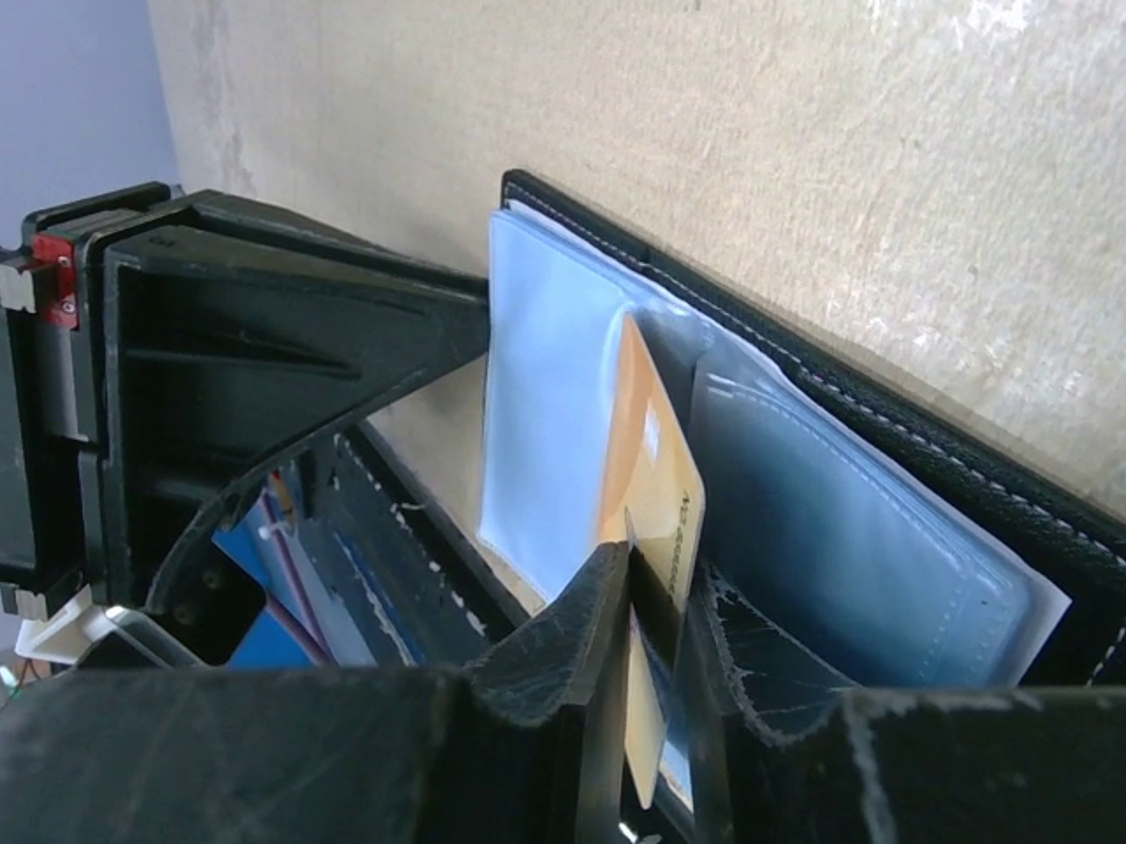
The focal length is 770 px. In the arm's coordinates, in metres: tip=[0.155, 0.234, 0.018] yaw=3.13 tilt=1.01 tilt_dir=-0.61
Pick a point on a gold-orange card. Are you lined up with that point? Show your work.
Gold-orange card: at (662, 484)
Where the gripper would land if lowered vertically: (700, 552)
Error right in the image ≈ 0.015 m (measured parallel to the ground, though from here the point appears left of the landing spot)
Error up in the image ≈ 0.025 m
Image right, in the arm's axes = (cos(yaw), sin(yaw)) = (cos(3.13), sin(3.13)) = (-1.000, 0.012)
Image up, in the arm's axes = (-sin(yaw), cos(yaw)) = (-0.012, -1.000)
Move = error right × image right + error up × image up = 0.015 × (-1.000, 0.012) + 0.025 × (-0.012, -1.000) = (-0.015, -0.025) m
New position = tip + move = (0.155, 0.234) + (-0.015, -0.025) = (0.140, 0.209) m
Length of the move = √((-0.015)² + (-0.025)²) = 0.029 m
Lined up (within 0.02 m)? 0.029 ≥ 0.02, so no
